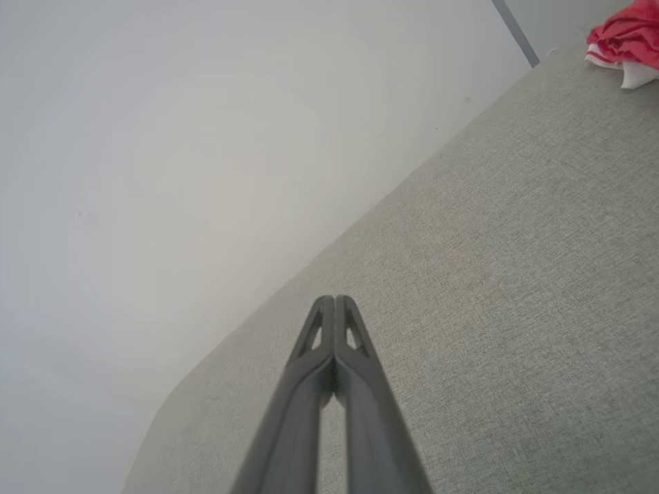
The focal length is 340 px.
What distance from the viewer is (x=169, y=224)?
69.4 cm

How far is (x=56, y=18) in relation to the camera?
493 millimetres

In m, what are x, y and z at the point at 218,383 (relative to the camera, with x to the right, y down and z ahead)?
(-0.150, 0.186, 0.462)

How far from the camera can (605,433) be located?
138mm

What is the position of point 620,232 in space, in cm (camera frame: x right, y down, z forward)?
(15.5, -0.8, 17.8)

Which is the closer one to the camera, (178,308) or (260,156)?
(260,156)

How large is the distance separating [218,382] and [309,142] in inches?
16.37

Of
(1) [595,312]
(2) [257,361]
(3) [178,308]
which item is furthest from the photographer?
(3) [178,308]

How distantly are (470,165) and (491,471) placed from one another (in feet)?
0.838

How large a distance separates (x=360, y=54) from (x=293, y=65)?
0.107m

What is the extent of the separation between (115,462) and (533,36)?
1.393 metres

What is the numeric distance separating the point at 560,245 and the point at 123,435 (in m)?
1.240

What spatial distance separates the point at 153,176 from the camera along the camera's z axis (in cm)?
63.7

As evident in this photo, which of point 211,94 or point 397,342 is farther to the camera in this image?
point 211,94

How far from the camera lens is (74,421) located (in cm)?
93.5

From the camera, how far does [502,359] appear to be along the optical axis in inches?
7.37

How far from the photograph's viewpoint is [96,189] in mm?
649

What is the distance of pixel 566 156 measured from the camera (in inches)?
9.35

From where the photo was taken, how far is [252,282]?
774 mm

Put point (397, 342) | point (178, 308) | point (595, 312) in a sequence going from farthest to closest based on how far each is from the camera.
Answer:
point (178, 308)
point (397, 342)
point (595, 312)

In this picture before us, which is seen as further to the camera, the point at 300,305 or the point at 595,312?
the point at 300,305

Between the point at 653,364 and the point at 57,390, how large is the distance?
1262 millimetres

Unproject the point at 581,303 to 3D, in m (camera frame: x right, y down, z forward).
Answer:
(0.130, 0.029, 0.173)
